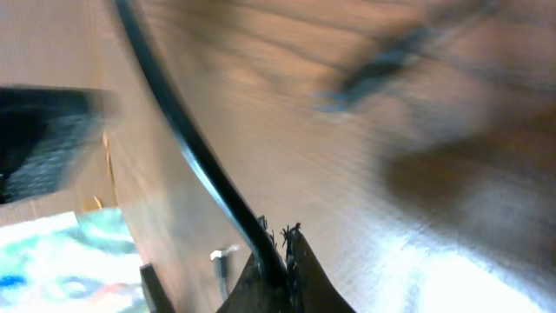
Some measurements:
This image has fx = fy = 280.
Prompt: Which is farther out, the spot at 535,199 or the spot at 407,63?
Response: the spot at 407,63

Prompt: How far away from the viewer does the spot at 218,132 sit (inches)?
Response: Approximately 8.2 inches.

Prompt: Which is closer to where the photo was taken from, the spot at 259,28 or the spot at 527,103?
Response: Going with the spot at 527,103.

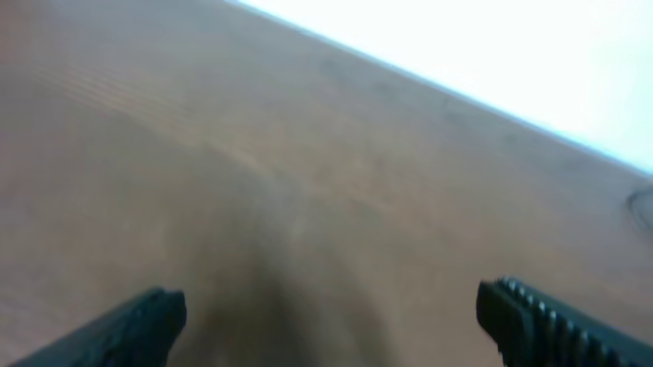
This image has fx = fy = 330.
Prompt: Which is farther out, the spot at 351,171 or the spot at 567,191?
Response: the spot at 567,191

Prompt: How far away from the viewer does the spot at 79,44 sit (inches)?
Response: Approximately 12.7 inches.

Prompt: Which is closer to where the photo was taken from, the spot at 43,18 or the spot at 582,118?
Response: Going with the spot at 43,18.

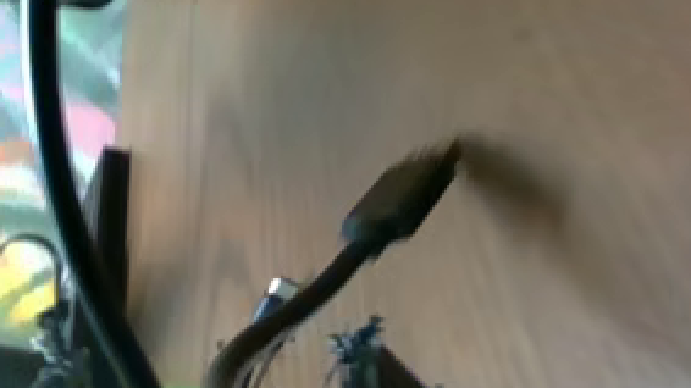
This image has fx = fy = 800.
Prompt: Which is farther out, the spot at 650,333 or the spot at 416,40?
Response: the spot at 416,40

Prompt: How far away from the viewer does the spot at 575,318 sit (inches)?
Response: Approximately 5.7 inches.

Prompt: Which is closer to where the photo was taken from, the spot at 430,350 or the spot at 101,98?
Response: Going with the spot at 430,350.

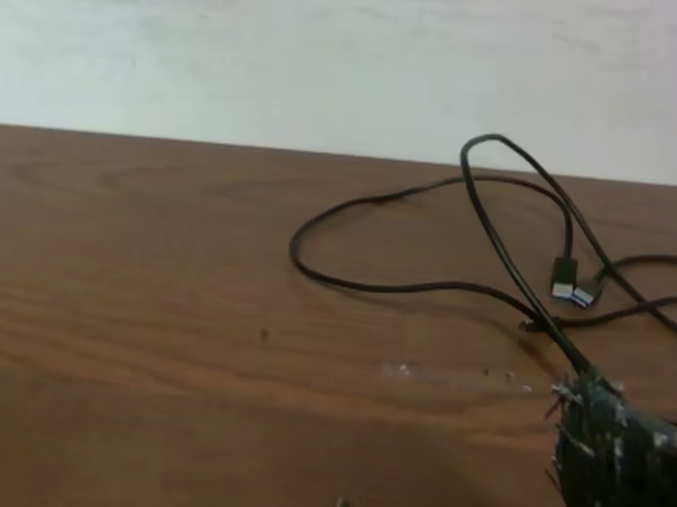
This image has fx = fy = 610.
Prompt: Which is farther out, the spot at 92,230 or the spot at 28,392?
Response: the spot at 92,230

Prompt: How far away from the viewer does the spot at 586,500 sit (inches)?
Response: Approximately 3.6 inches.

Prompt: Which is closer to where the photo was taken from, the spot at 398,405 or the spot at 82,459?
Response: Going with the spot at 82,459.

